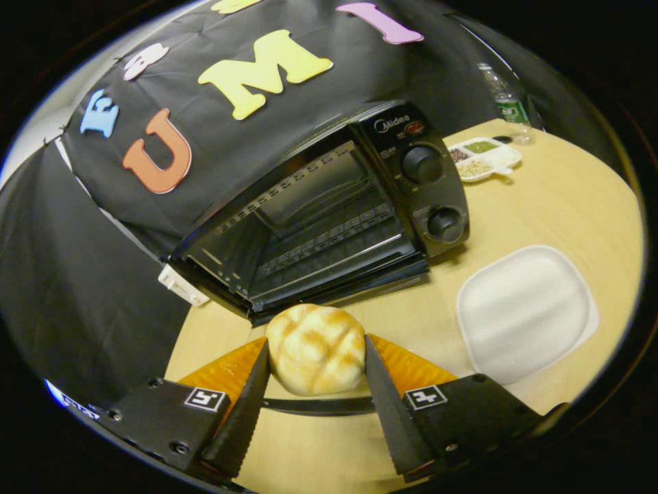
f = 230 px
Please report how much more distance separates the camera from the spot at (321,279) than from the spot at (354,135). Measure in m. 0.134 m
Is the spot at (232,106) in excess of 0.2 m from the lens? Yes
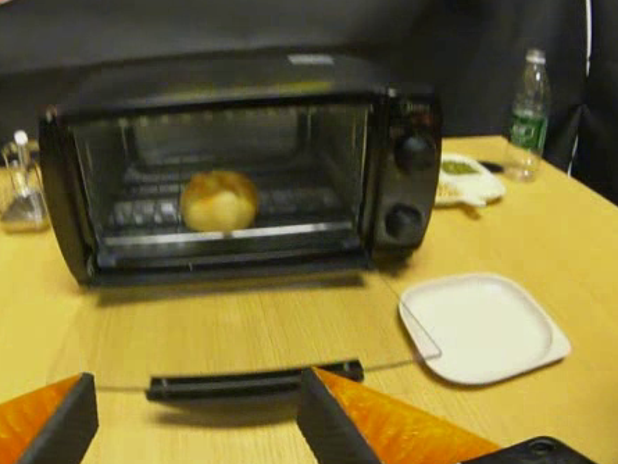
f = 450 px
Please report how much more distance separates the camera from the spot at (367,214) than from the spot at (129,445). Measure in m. 0.148 m
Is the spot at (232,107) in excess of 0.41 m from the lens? No
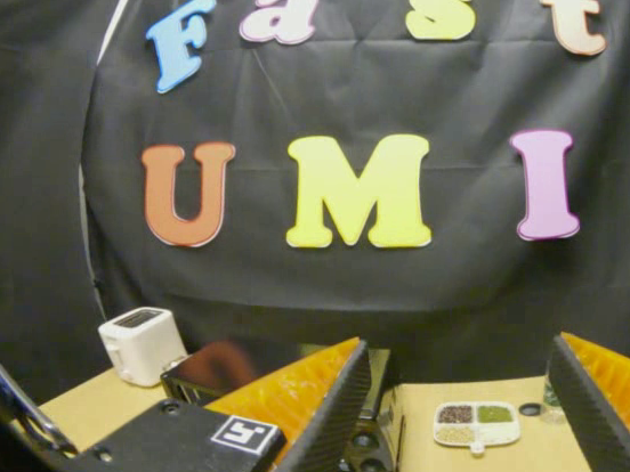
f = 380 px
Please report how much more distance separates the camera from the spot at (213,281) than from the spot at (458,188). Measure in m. 0.146 m
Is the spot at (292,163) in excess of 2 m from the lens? No
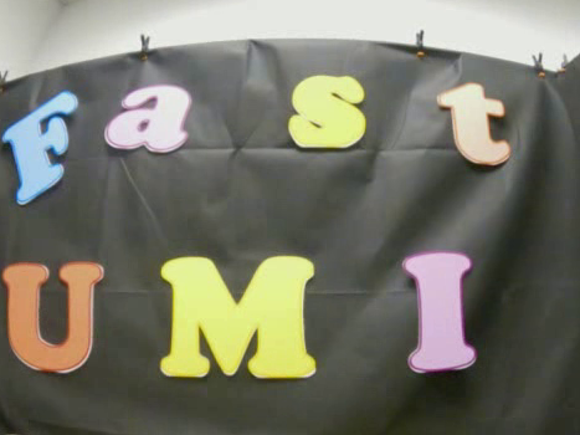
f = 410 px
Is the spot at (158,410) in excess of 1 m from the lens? No
